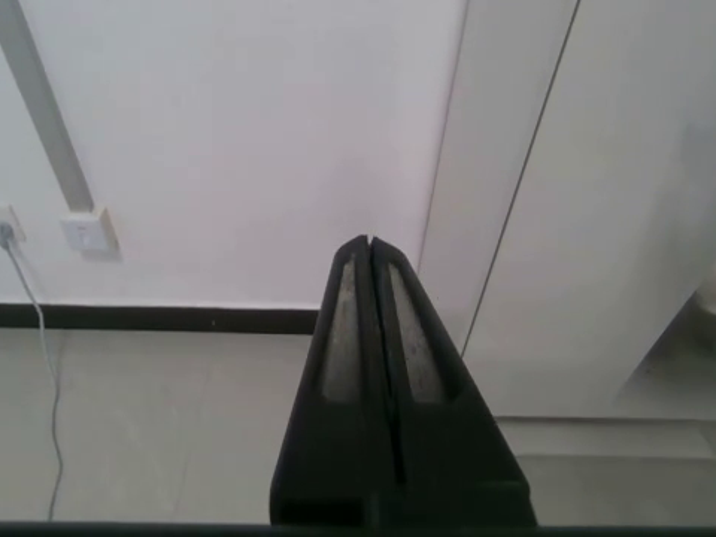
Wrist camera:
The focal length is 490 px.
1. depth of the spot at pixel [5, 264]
78.3 cm
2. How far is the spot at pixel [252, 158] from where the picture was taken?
68.3 cm
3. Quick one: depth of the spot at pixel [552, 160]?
40.9 cm
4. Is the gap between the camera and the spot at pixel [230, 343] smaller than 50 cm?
No
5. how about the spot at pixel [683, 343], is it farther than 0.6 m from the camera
Yes
